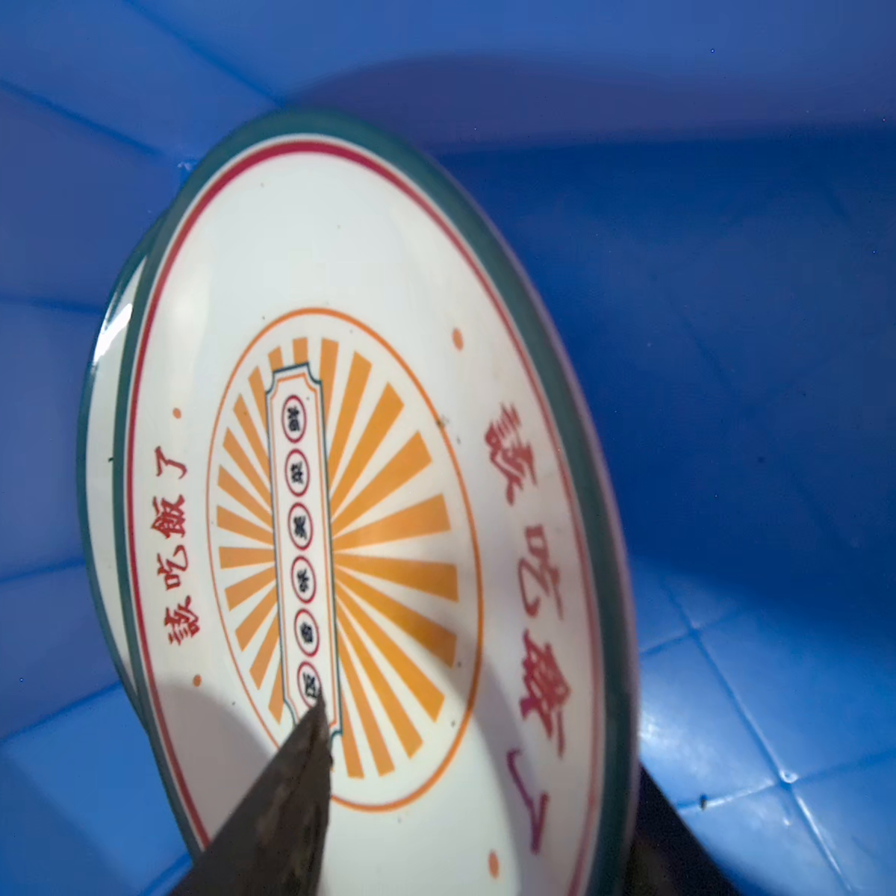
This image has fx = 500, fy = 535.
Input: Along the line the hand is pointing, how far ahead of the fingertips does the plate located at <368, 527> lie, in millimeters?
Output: 34 millimeters
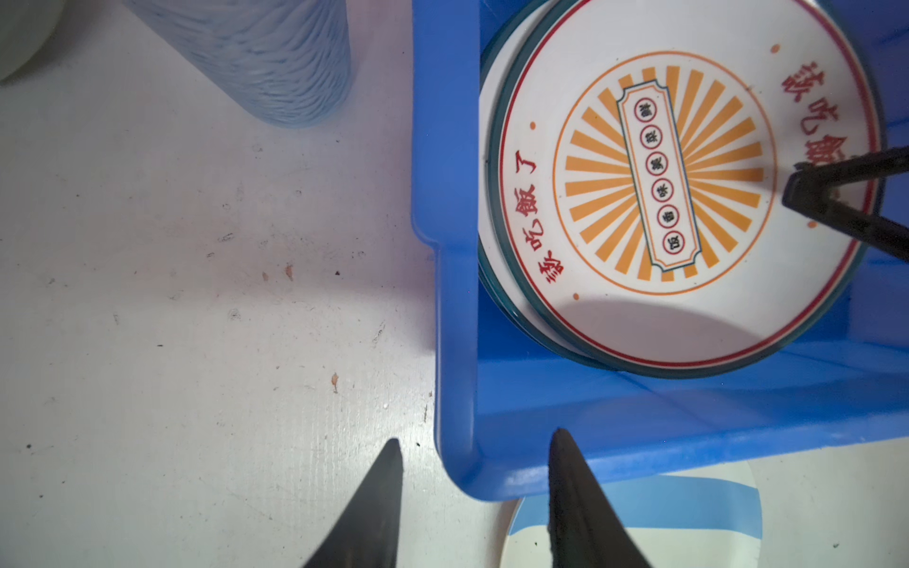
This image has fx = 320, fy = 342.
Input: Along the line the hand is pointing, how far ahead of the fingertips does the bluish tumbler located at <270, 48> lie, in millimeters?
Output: 68 millimeters
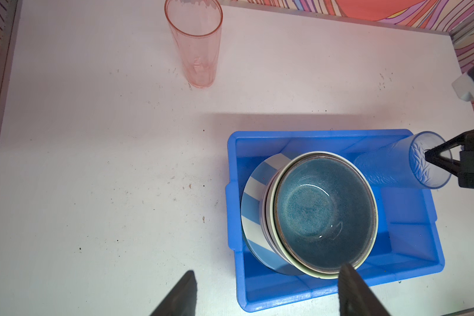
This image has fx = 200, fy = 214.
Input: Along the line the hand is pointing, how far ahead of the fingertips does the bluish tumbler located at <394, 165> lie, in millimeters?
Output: 249 millimeters
